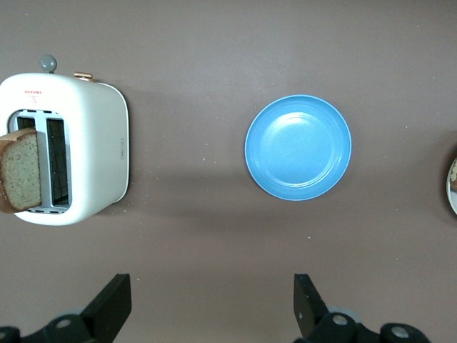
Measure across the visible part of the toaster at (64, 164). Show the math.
True span ≈ 21.5 cm
Opposite edges: (64, 76), (64, 224)
Span in the image = 224 - 76 = 148 px
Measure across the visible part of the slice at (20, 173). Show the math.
True span ≈ 10.8 cm
Opposite edges: (20, 130), (20, 211)
Span in the image = 211 - 130 = 81 px
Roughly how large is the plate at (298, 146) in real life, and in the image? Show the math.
True span ≈ 19.9 cm
Opposite edges: (298, 95), (298, 200)
Span in the image = 200 - 95 = 105 px
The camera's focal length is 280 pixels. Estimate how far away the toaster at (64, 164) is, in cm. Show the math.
Depth = focal length * true span / span in the image = 280 * 21.5 / 148 = 40.7 cm
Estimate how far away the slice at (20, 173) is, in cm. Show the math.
Depth = focal length * true span / span in the image = 280 * 10.8 / 81 = 37.3 cm
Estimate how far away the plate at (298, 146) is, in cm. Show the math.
Depth = focal length * true span / span in the image = 280 * 19.9 / 105 = 53.1 cm
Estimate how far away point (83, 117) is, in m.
0.388
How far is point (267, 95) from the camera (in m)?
0.525
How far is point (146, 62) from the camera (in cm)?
52.0
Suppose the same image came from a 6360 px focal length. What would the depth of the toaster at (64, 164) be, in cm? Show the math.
Depth = focal length * true span / span in the image = 6360 * 21.5 / 148 = 923.9 cm
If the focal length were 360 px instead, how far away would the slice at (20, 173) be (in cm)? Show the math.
Depth = focal length * true span / span in the image = 360 * 10.8 / 81 = 48.0 cm
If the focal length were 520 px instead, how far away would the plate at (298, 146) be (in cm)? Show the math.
Depth = focal length * true span / span in the image = 520 * 19.9 / 105 = 98.6 cm
